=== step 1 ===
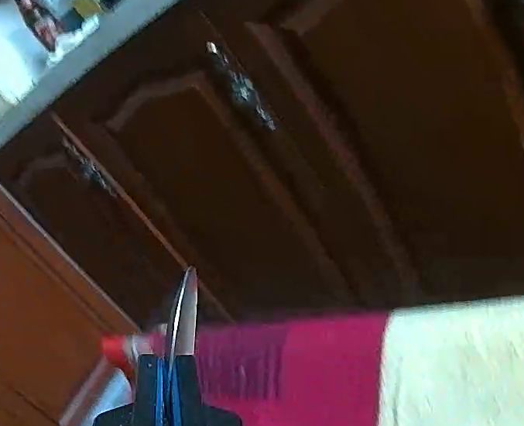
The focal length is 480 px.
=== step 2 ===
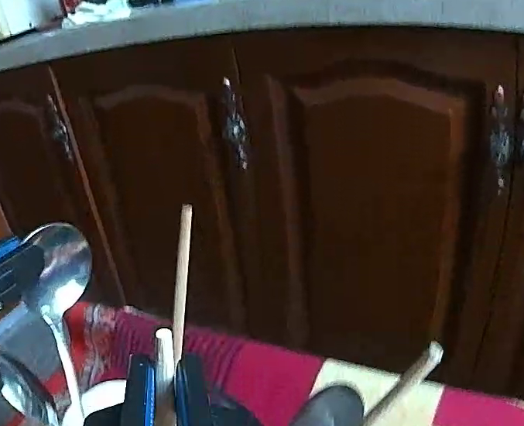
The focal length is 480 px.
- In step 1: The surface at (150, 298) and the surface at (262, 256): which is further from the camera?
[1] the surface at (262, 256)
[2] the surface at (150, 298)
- 2
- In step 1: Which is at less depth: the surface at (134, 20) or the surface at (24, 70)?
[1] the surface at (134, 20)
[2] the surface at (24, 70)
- 1
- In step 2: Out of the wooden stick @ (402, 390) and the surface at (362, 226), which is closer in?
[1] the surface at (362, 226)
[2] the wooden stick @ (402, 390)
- 2
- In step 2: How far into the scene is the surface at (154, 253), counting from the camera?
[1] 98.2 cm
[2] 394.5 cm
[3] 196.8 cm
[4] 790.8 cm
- 1
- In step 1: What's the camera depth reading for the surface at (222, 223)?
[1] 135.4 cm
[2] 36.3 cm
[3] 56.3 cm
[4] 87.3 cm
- 4
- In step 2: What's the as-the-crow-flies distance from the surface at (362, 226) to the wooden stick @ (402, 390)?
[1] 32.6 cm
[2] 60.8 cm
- 2
